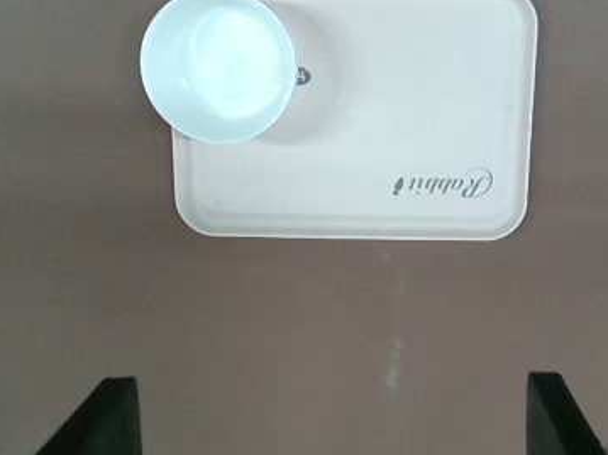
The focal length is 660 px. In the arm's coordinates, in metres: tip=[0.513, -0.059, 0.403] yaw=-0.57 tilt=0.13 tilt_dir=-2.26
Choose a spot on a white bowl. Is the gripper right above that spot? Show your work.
White bowl: pixel (215, 54)
Where the gripper would land: (372, 110)
Gap right in the picture ≈ -0.128 m
Gap up in the picture ≈ 0.051 m
Picture right, in the arm's axes = (cos(yaw), sin(yaw)) = (cos(-0.57), sin(-0.57)) = (0.842, -0.540)
Picture up, in the arm's axes = (-sin(yaw), cos(yaw)) = (0.540, 0.842)
Move = gap right × picture right + gap up × picture up = -0.128 × (0.842, -0.540) + 0.051 × (0.540, 0.842) = (-0.080, 0.112) m
New position = tip + move = (0.513, -0.059) + (-0.080, 0.112) = (0.433, 0.053) m
Distance to move = √((-0.080)² + 0.112²) = 0.138 m
Lined up (within 0.02 m)? 0.138 ≥ 0.02, so no
